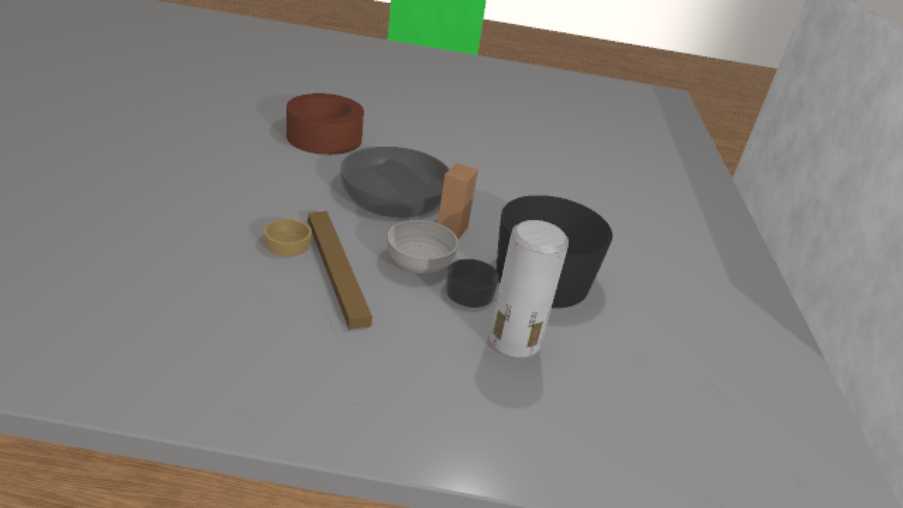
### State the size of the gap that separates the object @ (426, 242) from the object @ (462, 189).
1.1 inches.

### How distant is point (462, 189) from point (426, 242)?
2.9 inches.

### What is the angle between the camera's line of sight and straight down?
56 deg.

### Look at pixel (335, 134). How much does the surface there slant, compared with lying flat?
90 deg.

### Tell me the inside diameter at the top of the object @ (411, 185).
5.7 inches.

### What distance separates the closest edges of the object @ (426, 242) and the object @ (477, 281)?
0.2 inches.

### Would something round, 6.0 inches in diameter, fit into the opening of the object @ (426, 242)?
No.

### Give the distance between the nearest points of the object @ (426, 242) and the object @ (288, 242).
3.5 inches.

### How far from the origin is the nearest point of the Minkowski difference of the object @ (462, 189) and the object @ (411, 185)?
0.7 inches.

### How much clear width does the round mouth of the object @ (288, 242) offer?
1.9 inches.

